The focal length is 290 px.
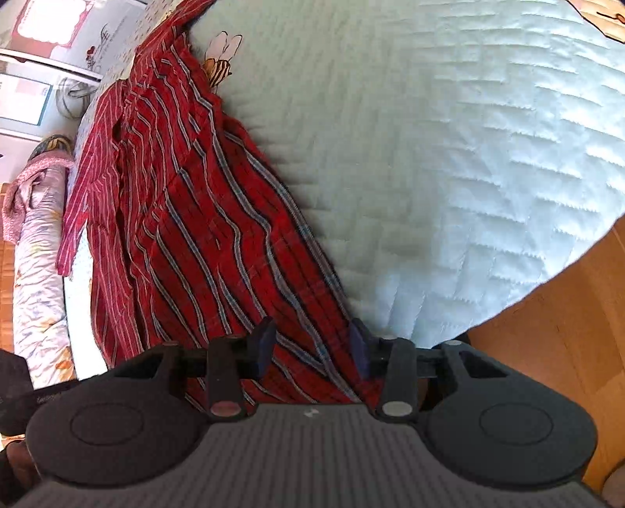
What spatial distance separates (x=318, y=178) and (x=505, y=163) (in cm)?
10.8

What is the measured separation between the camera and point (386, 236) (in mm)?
152

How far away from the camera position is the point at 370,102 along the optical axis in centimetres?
15.4

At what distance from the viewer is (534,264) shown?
0.11m

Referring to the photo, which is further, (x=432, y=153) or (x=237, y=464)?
(x=432, y=153)

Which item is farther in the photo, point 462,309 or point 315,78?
point 315,78

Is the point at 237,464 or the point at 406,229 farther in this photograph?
the point at 406,229

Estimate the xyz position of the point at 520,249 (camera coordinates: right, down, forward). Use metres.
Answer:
(0.098, -0.003, 0.116)

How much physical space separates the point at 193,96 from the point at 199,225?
148mm

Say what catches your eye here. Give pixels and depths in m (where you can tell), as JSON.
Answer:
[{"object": "wooden floor", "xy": [566, 332]}, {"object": "bed cover", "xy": [449, 156], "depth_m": 0.130}, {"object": "shirt", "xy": [188, 219], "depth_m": 0.223}, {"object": "rolled floral blanket", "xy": [39, 242]}]

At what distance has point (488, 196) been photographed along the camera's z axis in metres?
0.12

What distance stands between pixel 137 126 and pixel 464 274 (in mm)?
449

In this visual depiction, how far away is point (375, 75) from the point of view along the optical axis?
0.496 ft

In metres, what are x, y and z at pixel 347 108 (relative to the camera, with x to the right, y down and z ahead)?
(0.019, -0.090, 0.163)

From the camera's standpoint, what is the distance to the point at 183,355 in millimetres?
83

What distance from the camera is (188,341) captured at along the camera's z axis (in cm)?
21.4

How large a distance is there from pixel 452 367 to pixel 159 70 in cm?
46.9

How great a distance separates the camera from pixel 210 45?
27.6 cm
